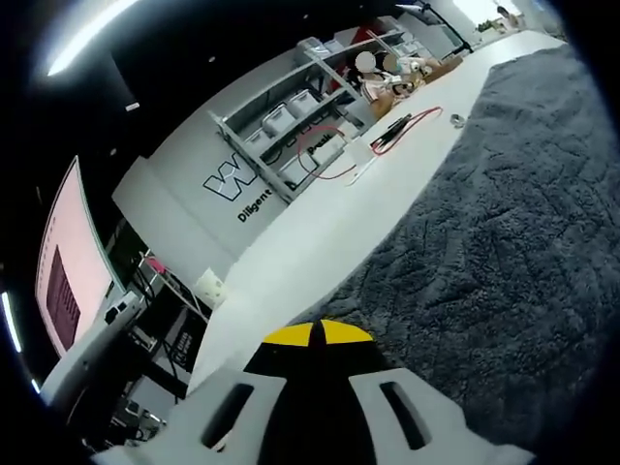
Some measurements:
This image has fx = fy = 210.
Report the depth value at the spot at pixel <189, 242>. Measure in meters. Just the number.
1.92
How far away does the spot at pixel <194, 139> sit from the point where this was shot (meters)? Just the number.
1.98
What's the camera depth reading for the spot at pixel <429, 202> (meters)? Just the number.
0.14
